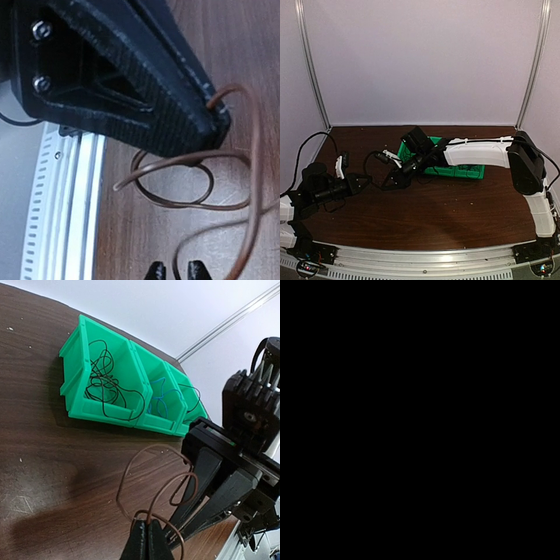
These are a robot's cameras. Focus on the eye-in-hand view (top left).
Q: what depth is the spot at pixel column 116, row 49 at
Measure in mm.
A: about 74 millimetres
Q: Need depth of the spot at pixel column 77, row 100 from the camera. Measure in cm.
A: about 10.2 centimetres
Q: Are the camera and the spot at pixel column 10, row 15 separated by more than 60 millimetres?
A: yes
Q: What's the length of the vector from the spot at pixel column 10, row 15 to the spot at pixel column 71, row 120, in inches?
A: about 1.7 inches
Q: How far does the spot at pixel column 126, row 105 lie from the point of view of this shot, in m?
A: about 0.094 metres
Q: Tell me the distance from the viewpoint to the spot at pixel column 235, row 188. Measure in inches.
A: about 8.6 inches
